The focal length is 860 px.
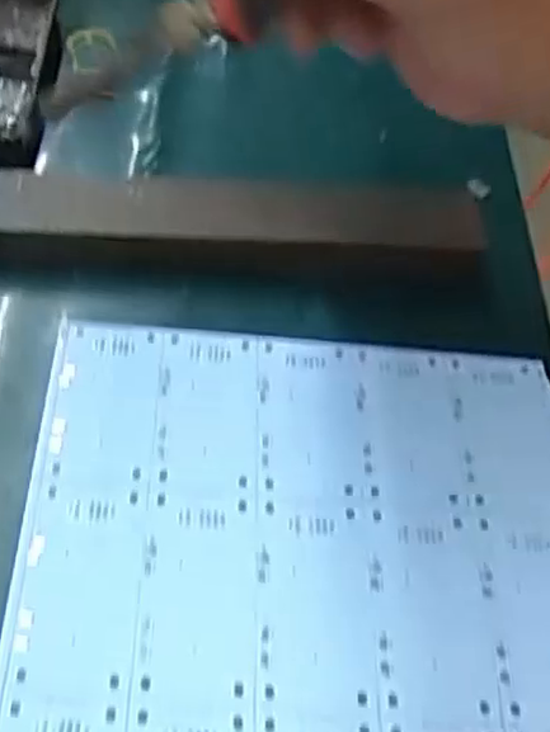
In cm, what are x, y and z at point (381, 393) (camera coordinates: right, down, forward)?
(3.5, 0.9, 28.9)

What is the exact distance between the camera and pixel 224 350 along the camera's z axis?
289mm

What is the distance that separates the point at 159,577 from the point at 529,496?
115mm

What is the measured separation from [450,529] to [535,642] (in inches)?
1.46

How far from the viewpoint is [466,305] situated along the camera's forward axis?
35.0cm

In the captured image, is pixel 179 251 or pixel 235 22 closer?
pixel 235 22

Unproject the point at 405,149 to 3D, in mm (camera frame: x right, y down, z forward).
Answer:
(60, -100, 397)

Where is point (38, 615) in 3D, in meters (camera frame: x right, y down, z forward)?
(-0.063, 0.067, 0.229)

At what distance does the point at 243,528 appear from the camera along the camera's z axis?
0.826 feet

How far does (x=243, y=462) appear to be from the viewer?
0.869ft

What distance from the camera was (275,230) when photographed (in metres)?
0.328

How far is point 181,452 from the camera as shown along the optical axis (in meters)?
0.263

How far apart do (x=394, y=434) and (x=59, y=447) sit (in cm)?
10.5

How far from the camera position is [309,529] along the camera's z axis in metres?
0.255

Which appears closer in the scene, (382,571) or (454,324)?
(382,571)

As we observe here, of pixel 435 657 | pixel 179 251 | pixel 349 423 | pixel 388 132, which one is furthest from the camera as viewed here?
pixel 388 132

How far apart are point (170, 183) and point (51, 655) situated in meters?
0.181

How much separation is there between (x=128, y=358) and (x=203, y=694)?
10.9cm

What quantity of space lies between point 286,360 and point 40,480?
90 mm

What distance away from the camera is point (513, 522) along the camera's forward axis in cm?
26.5

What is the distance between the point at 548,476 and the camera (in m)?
0.276

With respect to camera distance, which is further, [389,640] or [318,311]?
[318,311]

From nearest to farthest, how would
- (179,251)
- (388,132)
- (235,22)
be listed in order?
(235,22), (179,251), (388,132)
